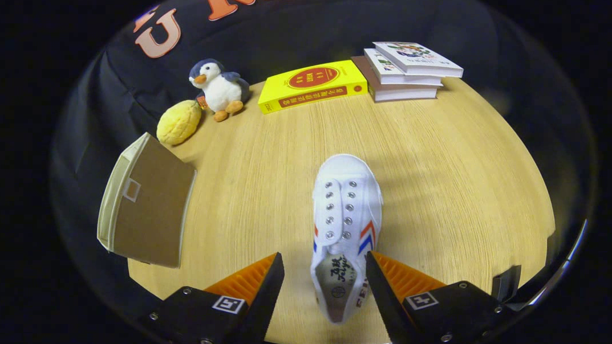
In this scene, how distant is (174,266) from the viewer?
0.837ft

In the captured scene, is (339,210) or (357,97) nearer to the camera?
(339,210)

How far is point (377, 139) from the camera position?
30.5cm

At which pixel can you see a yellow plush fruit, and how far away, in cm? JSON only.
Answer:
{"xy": [178, 121], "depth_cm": 44.7}

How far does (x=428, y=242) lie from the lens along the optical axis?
0.185 metres

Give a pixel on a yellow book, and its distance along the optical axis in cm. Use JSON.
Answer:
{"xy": [312, 85], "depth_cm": 40.2}

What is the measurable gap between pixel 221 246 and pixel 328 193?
0.218m

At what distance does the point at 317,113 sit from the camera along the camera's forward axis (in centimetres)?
39.1

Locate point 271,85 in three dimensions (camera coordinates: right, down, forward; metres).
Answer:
(-0.101, -0.277, 0.464)

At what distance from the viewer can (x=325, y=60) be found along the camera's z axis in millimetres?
551

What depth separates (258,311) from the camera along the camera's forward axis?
6.8 cm

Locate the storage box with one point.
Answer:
(147, 208)

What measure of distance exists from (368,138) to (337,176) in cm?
13.3

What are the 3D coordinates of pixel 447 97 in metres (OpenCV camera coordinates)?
(0.334, -0.215, 0.322)

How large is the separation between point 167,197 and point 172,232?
7.8 centimetres

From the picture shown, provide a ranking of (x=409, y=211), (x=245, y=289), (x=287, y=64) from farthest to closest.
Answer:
(x=287, y=64)
(x=409, y=211)
(x=245, y=289)

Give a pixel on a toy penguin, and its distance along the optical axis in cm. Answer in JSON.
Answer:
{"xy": [218, 87], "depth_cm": 43.1}

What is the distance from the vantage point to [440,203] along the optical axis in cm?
20.8

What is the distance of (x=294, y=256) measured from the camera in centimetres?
23.3

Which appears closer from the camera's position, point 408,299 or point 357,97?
point 408,299

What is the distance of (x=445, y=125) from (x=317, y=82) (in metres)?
0.309
